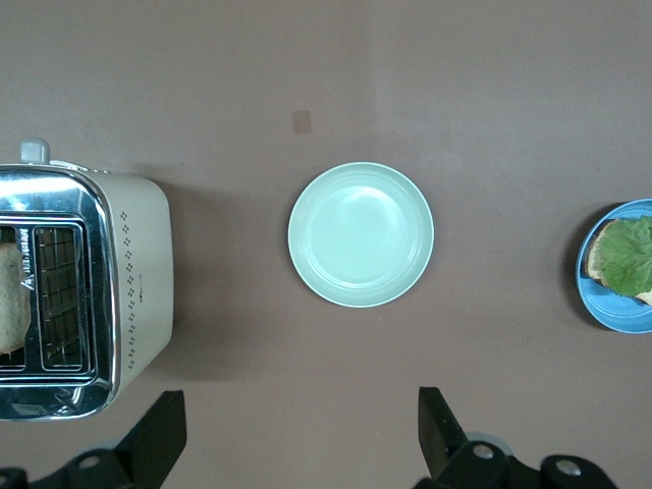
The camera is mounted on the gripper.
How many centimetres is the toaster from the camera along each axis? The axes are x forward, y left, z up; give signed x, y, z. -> 36.6, 22.6, -1.7
